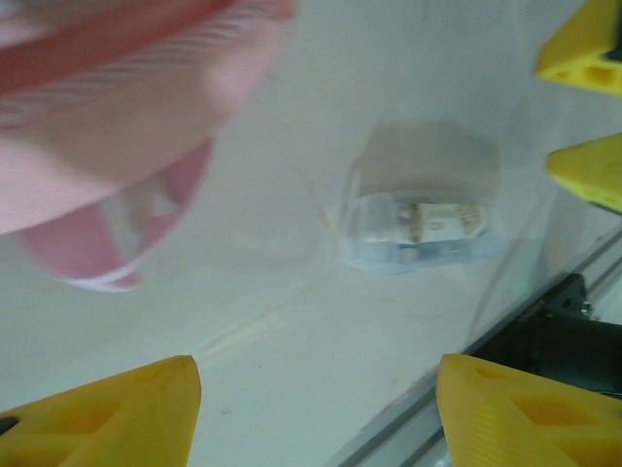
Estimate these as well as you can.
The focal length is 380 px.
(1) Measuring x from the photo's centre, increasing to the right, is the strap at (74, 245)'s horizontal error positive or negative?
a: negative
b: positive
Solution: a: negative
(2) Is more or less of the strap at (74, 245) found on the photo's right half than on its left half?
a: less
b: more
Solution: a: less
